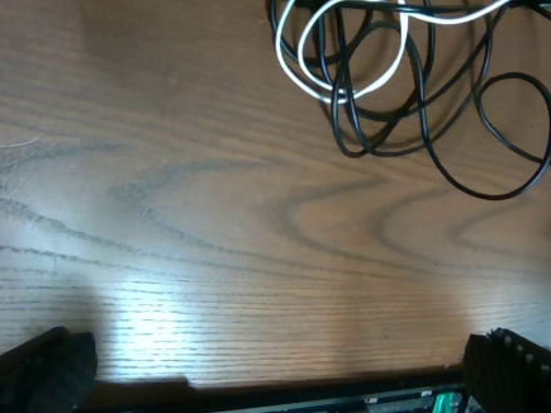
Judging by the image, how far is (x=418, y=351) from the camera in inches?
17.07

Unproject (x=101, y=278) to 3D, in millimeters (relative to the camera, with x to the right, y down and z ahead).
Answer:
(-124, 51, 296)

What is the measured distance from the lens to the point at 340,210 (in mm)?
353

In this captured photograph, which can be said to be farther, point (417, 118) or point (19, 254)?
point (417, 118)

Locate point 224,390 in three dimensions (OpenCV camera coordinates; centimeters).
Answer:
(-4.4, 16.2, 36.0)

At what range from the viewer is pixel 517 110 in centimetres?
39.4

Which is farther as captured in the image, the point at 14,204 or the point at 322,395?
the point at 322,395

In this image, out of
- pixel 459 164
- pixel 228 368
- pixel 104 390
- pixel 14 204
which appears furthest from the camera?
pixel 459 164

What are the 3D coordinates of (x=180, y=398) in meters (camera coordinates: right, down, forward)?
(-0.080, 0.162, 0.346)

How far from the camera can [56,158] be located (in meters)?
0.27

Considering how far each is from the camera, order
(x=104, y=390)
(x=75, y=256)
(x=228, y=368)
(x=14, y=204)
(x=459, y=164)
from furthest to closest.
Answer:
(x=459, y=164) → (x=228, y=368) → (x=104, y=390) → (x=75, y=256) → (x=14, y=204)

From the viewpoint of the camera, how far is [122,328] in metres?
0.31

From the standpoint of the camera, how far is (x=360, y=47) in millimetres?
319

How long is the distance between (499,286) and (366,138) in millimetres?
254

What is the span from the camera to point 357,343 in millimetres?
400

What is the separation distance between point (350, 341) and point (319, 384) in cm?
5.1

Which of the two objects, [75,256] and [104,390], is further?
[104,390]

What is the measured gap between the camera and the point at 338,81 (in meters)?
0.31

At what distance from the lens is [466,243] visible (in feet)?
1.37

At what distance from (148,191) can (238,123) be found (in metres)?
0.08

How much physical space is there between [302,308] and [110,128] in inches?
8.47

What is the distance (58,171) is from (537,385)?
0.28m

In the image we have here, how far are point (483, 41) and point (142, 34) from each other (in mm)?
286
